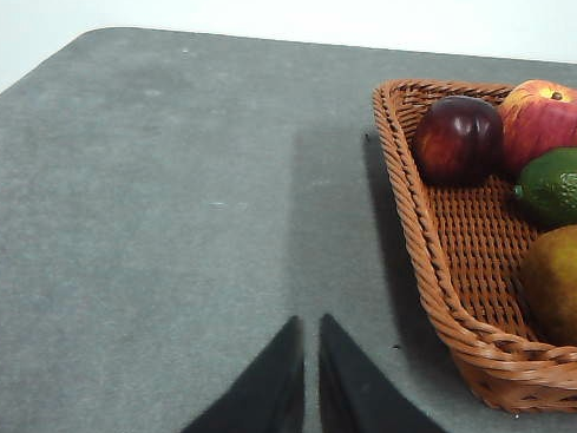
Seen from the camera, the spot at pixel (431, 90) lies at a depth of 16.6in.
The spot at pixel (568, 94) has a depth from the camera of 14.7in.
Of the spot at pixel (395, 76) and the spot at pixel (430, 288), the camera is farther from the spot at pixel (395, 76).
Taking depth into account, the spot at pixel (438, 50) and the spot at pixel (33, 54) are 21.2in apart.
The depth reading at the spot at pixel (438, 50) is 28.0in.
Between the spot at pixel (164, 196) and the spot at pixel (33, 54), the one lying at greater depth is the spot at pixel (33, 54).
